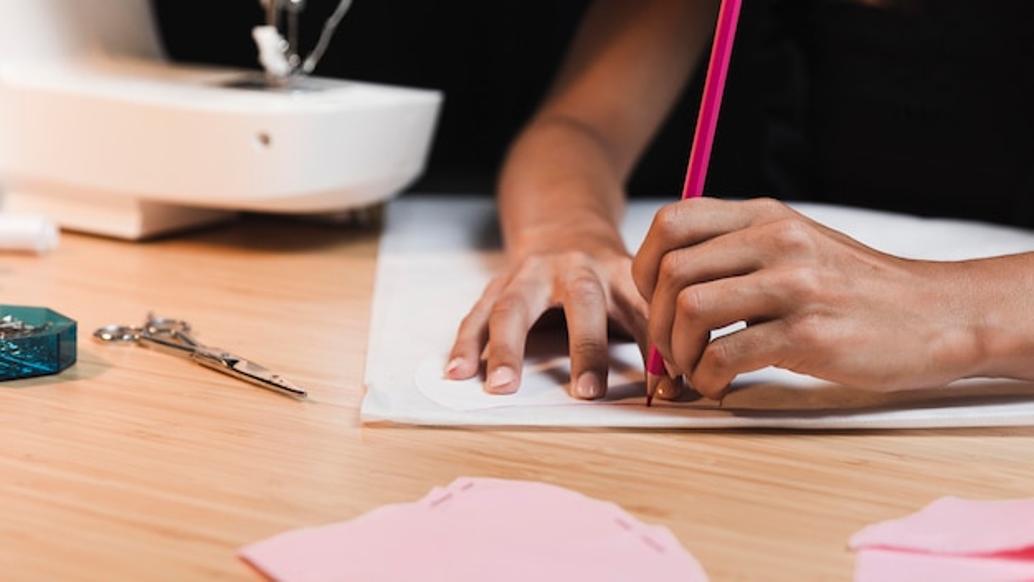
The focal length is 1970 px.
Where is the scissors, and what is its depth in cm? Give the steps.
Position in the image: (197, 351)
Endpoints: (98, 328), (306, 394)
Apparent size = √((306 - 98)² + (394 - 328)²) = 218 px
Physical size ≈ 8.6 cm
Distance = focal length · physical size / apparent size = 1970 · 8.6 / 218 = 77.7 cm
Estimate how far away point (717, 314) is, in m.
0.69
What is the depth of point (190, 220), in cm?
97.4
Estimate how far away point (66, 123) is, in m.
0.92
